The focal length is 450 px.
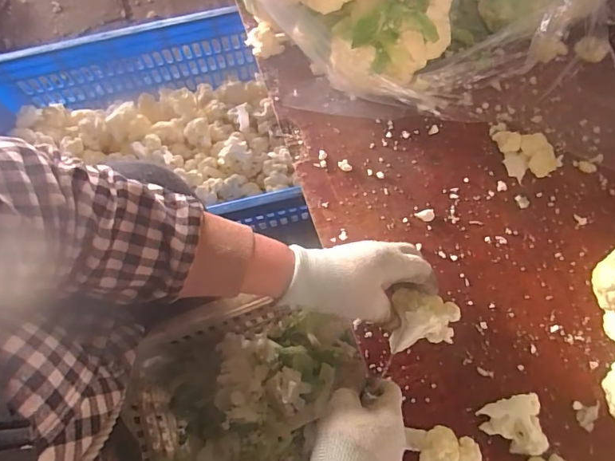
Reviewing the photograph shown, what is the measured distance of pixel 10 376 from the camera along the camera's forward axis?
0.255 metres

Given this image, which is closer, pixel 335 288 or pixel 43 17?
pixel 335 288

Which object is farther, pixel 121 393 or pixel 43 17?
pixel 43 17

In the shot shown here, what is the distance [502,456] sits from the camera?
405 mm

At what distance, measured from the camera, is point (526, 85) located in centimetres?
54.7

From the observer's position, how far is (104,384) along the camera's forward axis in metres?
0.307

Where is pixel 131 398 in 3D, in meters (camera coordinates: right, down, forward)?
(-0.215, 0.206, 0.560)

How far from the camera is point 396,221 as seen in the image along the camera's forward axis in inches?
19.68

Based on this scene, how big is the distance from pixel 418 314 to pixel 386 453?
122mm

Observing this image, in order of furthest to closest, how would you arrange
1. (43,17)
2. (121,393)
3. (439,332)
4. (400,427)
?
(43,17)
(439,332)
(400,427)
(121,393)

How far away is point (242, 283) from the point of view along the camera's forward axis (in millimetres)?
384

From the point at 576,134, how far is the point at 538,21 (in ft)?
0.456

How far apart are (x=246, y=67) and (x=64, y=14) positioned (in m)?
0.628

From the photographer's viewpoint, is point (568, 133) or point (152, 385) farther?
point (152, 385)

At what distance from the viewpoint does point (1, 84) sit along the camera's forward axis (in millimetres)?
735

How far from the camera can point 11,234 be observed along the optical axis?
0.275 meters

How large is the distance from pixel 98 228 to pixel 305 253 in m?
0.166

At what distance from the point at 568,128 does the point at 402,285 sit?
0.291 m

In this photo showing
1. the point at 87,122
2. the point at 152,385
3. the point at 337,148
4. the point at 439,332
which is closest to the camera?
the point at 439,332

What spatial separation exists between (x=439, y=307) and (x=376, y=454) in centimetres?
14.3

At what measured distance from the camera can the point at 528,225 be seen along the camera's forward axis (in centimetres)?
49.0

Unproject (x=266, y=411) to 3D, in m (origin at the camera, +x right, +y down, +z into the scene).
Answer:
(-0.049, 0.218, 0.543)

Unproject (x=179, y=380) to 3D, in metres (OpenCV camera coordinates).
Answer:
(-0.191, 0.224, 0.677)
